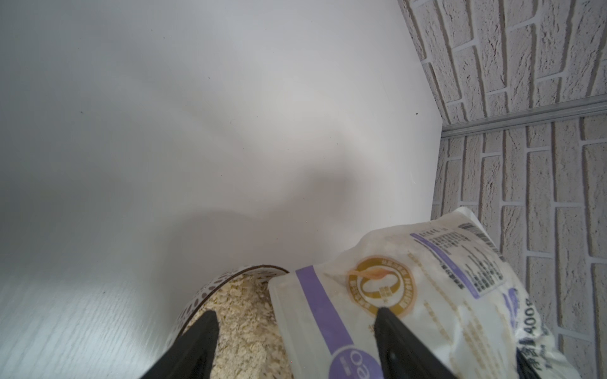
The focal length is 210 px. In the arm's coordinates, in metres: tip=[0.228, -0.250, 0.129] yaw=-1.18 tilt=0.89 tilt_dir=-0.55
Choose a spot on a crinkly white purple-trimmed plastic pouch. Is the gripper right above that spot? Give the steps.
Crinkly white purple-trimmed plastic pouch: at (431, 270)
Where the gripper would land: (233, 277)
Error right in the image ~ 0.092 m
Error up in the image ~ 0.003 m
Image right, in the arm's axes = (cos(yaw), sin(yaw)) = (cos(-1.18), sin(-1.18)) = (0.381, -0.925)
Image up, in the arm's axes = (-sin(yaw), cos(yaw)) = (0.925, 0.381)
Move = error right * image right + error up * image up = 0.092 * (0.381, -0.925) + 0.003 * (0.925, 0.381) = (0.038, -0.084) m
Goal = tip + move = (0.228, -0.250) + (0.038, -0.084) = (0.266, -0.334) m
Distance to move = sqrt(0.038**2 + (-0.084)**2) = 0.092 m
Lined up (within 0.02 m)? 0.092 >= 0.02, so no
